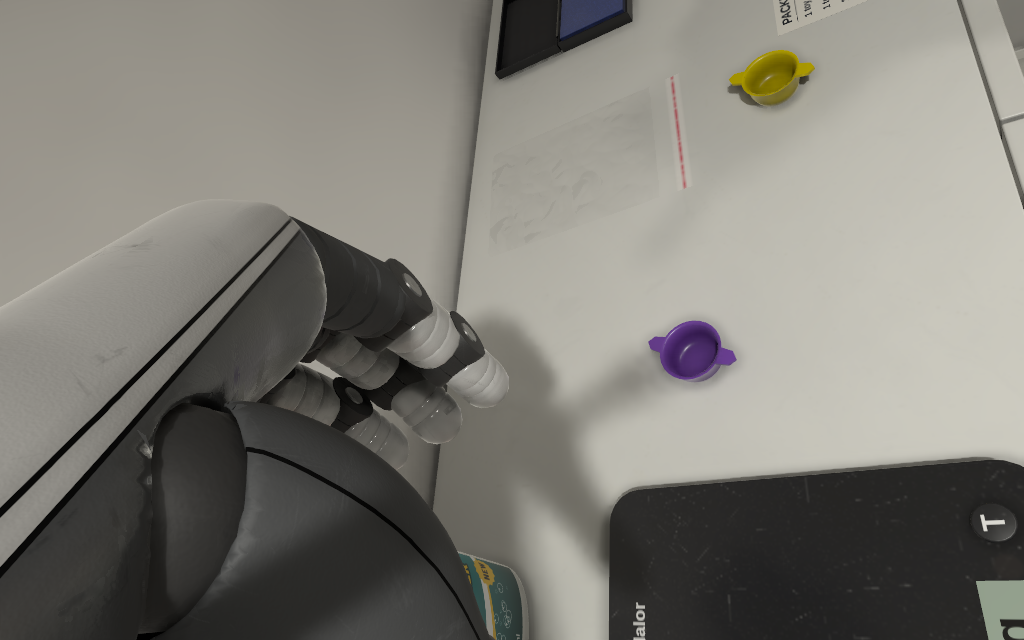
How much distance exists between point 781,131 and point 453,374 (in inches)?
14.15

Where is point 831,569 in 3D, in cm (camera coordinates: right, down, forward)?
(15.9, 12.4, 35.4)

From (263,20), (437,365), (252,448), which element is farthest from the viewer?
(263,20)

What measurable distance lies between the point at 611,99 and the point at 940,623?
0.454 meters

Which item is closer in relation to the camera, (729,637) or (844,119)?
(729,637)

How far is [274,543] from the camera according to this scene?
95 mm

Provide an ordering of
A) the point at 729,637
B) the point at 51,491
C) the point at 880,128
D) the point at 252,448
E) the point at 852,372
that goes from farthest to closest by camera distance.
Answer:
the point at 880,128
the point at 852,372
the point at 729,637
the point at 252,448
the point at 51,491

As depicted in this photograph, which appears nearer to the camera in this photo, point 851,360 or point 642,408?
point 851,360

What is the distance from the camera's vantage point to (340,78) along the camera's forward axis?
55.3 cm

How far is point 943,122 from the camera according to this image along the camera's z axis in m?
0.439

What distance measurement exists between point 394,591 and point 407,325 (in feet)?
0.425

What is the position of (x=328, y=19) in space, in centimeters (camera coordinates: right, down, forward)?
(-14.4, -23.5, 55.6)

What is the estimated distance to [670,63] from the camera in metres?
0.594

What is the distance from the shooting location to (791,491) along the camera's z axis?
0.380 metres

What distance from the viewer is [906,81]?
46.5 cm

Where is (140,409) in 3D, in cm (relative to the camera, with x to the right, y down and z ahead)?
(-4.9, 1.2, 9.3)

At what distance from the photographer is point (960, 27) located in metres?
0.459

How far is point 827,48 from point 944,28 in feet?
0.238

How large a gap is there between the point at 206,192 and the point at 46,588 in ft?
1.298

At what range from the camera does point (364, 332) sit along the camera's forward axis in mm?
213

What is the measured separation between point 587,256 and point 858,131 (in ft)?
0.671

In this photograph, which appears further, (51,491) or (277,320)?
(277,320)

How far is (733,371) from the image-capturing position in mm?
447
